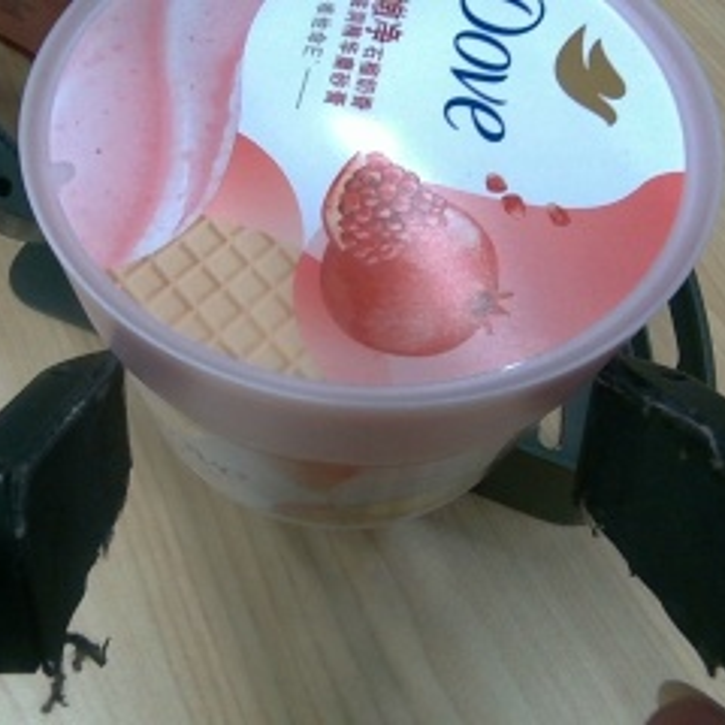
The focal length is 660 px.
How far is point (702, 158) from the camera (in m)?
0.072
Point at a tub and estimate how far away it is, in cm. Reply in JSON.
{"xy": [360, 228], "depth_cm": 7.1}
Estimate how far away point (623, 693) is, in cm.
18.5
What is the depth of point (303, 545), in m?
0.196
